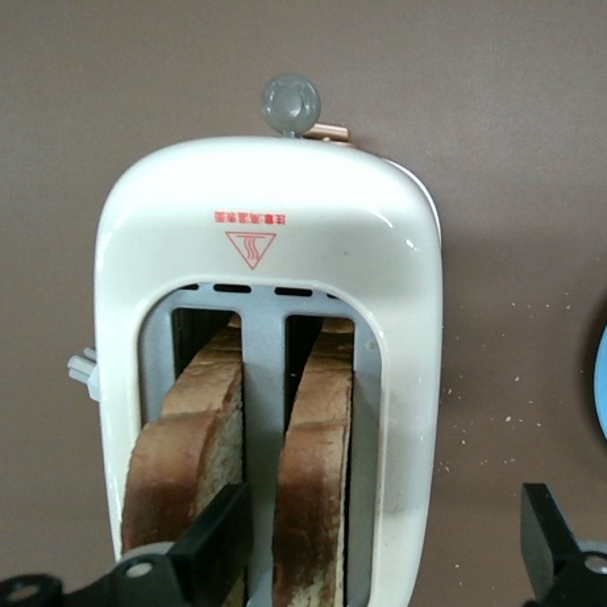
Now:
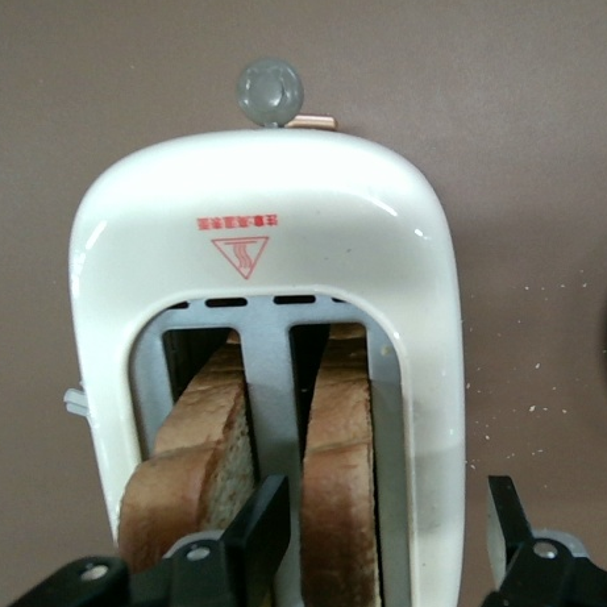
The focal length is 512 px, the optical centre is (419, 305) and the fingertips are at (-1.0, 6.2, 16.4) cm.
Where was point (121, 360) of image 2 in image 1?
[133, 330]
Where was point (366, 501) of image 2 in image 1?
[337, 473]
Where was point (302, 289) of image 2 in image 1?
[301, 283]
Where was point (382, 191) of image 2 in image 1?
[381, 203]
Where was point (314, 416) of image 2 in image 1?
[299, 397]
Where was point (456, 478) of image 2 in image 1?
[423, 470]
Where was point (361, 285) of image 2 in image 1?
[354, 285]
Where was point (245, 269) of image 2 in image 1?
[252, 260]
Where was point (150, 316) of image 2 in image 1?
[163, 294]
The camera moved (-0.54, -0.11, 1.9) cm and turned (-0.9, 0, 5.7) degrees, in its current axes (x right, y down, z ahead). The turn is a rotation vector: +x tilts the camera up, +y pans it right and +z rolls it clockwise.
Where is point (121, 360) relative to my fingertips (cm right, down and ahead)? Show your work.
In image 1: (133, 330)
Lens distortion: small
Without the rotation = (133, 330) rotated by (0.9, 0, -5.7) degrees = (137, 350)
Shift in x = 137 - 121 = 16 px
Pixels from centre = 137 - 419 = -282 px
Depth = (focal length × move right - pixels from centre × move ahead) / shift = (512 × (-0.54) - (-282) × 1.9) / 16 = (-276.48 - (-535.8)) / 16 = 259.32 / 16 = 16.2 cm
Right of the camera = (x - centre x) × depth / focal length = (121 - 419) × 16.2 / 512 = -9.4 cm
Down from the camera = (y - centre y) × depth / focal length = (360 - 305) × 16.2 / 512 = 1.7 cm
From the fingertips = (right, down, depth) - fingertips = (-9.4, 1.7, 16.2) - (-1.0, 6.2, 16.4) = (-8.4, -4.5, -0.2) cm
Between the fingers? no
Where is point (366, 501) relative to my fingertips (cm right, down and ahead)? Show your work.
In image 1: (337, 473)
Lens distortion: small
Without the rotation = (337, 473) rotated by (0.9, 0, -5.7) degrees = (354, 471)
Shift in y = 471 - 501 = -30 px
Pixels from centre = 471 - 305 = 166 px
Depth = (focal length × move down - pixels from centre × move ahead) / shift = (512 × (-0.11) - 166 × 1.9) / (-30) = (-56.32 - 315.4) / (-30) = -371.72 / (-30) = 12.4 cm
Right of the camera = (x - centre x) × depth / focal length = (366 - 419) × 12.4 / 512 = -1.3 cm
Down from the camera = (y - centre y) × depth / focal length = (501 - 305) × 12.4 / 512 = 4.7 cm
From the fingertips = (right, down, depth) - fingertips = (-1.3, 4.7, 12.4) - (-1.0, 6.2, 16.4) = (-0.3, -1.5, -4.0) cm
Between the fingers? no
